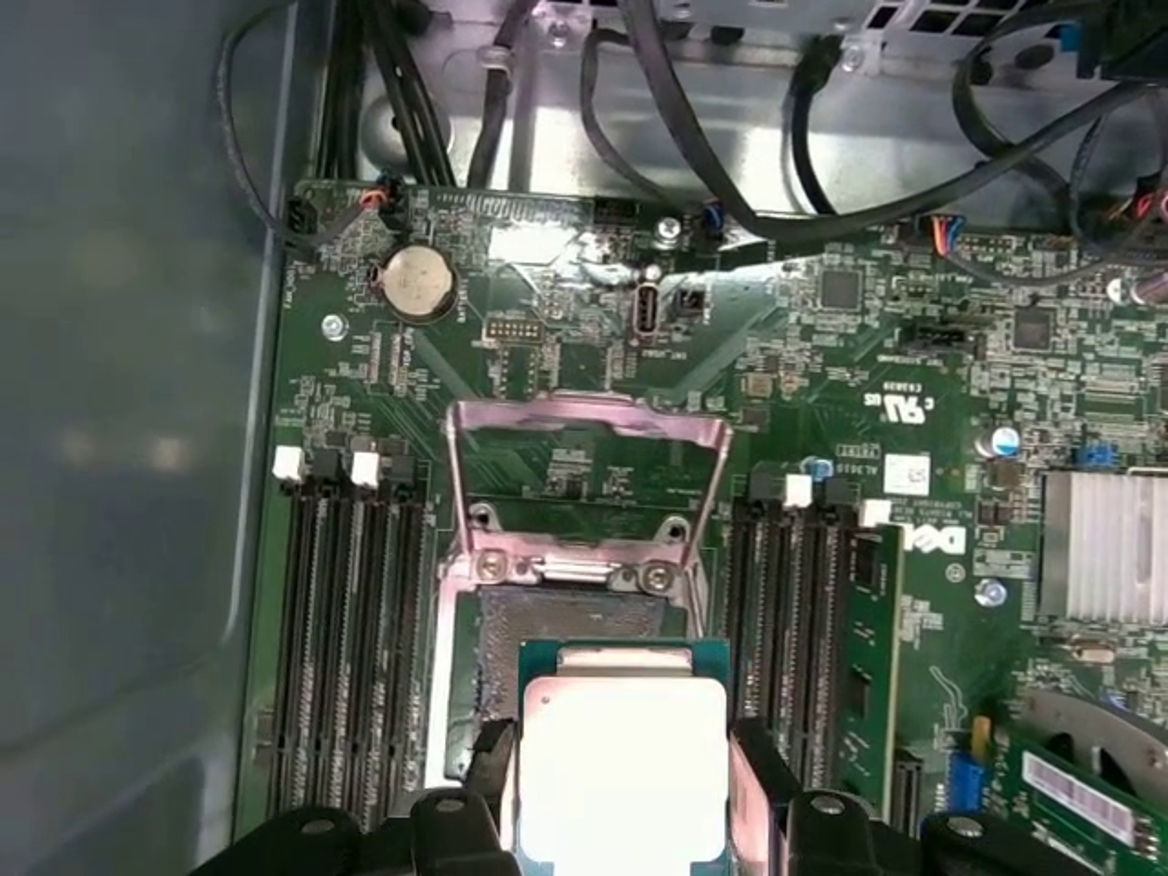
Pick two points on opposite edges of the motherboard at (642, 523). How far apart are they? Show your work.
Real size ≈ 25.1 cm
Endpoints: (264, 507), (1154, 547)
Size in pixels = √((1154 − 264)² + (547 − 507)²) = 891 px
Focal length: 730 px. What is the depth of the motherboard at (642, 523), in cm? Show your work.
Distance from the camera = focal length × real size ÷ size in pixels = 730 × 25.1 ÷ 891 = 20.6 cm
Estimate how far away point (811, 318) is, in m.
0.212
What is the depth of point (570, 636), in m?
0.203
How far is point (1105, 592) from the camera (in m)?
0.199
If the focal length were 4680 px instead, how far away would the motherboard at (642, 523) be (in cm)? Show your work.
Distance from the camera = focal length × real size ÷ size in pixels = 4680 × 25.1 ÷ 891 = 131.8 cm
